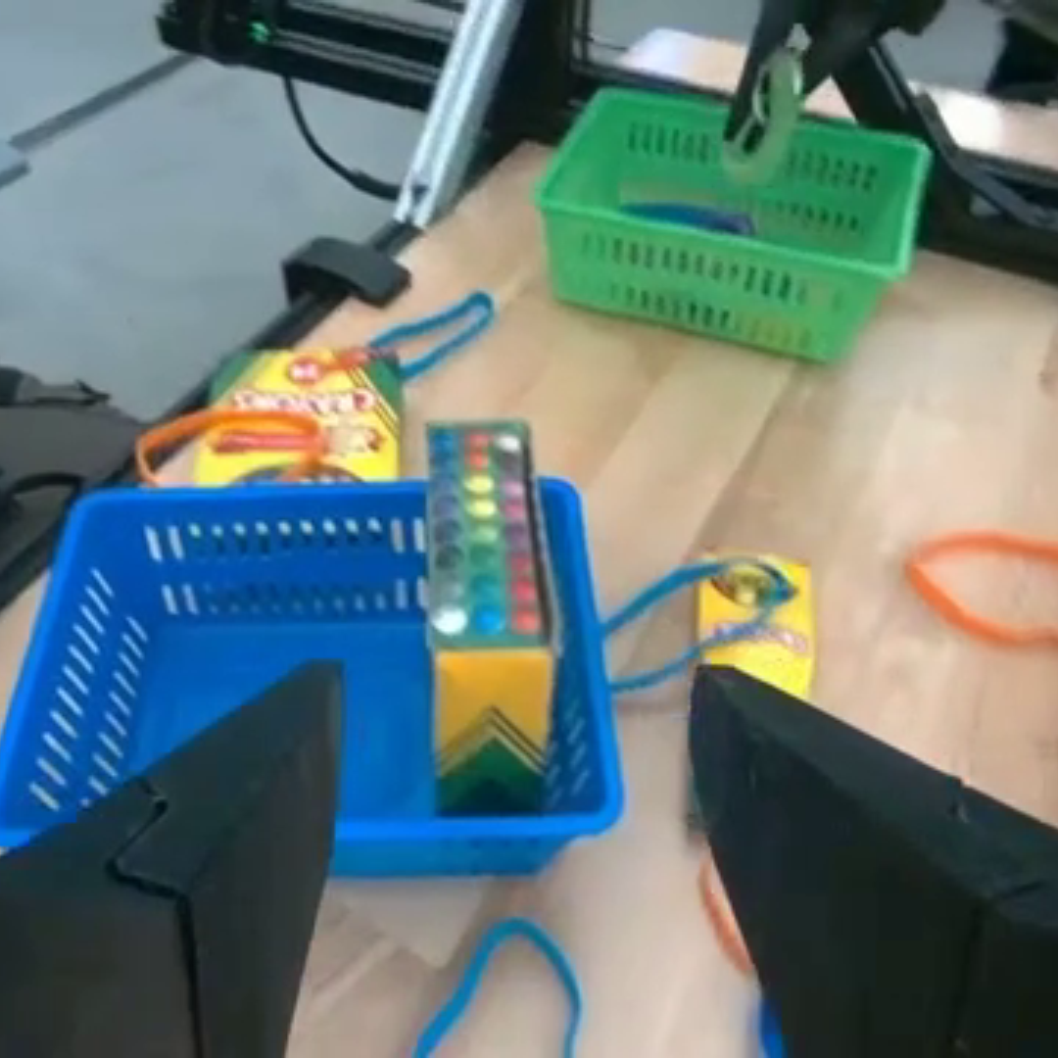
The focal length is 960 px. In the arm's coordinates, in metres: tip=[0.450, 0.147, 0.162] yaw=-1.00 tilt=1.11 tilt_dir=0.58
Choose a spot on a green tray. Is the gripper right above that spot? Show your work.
Green tray: at (733, 207)
Going straight down, the gripper lands: below the image
Error right in the image: about 0.128 m
Error up in the image: about 0.379 m
Image right, in the arm's axes = (cos(yaw), sin(yaw)) = (cos(-1.00), sin(-1.00)) = (0.540, -0.841)
Image up, in the arm's axes = (-sin(yaw), cos(yaw)) = (0.841, 0.540)
Move = error right * image right + error up * image up = 0.128 * (0.540, -0.841) + 0.379 * (0.841, 0.540) = (0.388, 0.097) m
Goal = tip + move = (0.450, 0.147) + (0.388, 0.097) = (0.838, 0.244) m
Distance to move = sqrt(0.388^2 + 0.097^2) = 0.400 m
Lined up (within 0.02 m)? 0.400 >= 0.02, so no
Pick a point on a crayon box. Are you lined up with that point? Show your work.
Crayon box: at (483, 601)
Going straight down, the gripper lands: below the image
Error right in the image: about -0.004 m
Error up in the image: about 0.070 m
Image right, in the arm's axes = (cos(yaw), sin(yaw)) = (cos(-1.00), sin(-1.00)) = (0.540, -0.841)
Image up, in the arm's axes = (-sin(yaw), cos(yaw)) = (0.841, 0.540)
Move = error right * image right + error up * image up = -0.004 * (0.540, -0.841) + 0.070 * (0.841, 0.540) = (0.057, 0.041) m
Goal = tip + move = (0.450, 0.147) + (0.057, 0.041) = (0.507, 0.188) m
Distance to move = sqrt(0.057^2 + 0.041^2) = 0.070 m
Lined up (within 0.02 m)? 0.070 >= 0.02, so no
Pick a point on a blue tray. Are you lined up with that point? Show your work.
Blue tray: at (371, 739)
Going straight down, the gripper lands: below the image
Error right in the image: about -0.036 m
Error up in the image: about 0.094 m
Image right, in the arm's axes = (cos(yaw), sin(yaw)) = (cos(-1.00), sin(-1.00)) = (0.540, -0.841)
Image up, in the arm's axes = (-sin(yaw), cos(yaw)) = (0.841, 0.540)
Move = error right * image right + error up * image up = -0.036 * (0.540, -0.841) + 0.094 * (0.841, 0.540) = (0.060, 0.081) m
Goal = tip + move = (0.450, 0.147) + (0.060, 0.081) = (0.510, 0.228) m
Distance to move = sqrt(0.060^2 + 0.081^2) = 0.101 m
Lined up (within 0.02 m)? 0.101 >= 0.02, so no
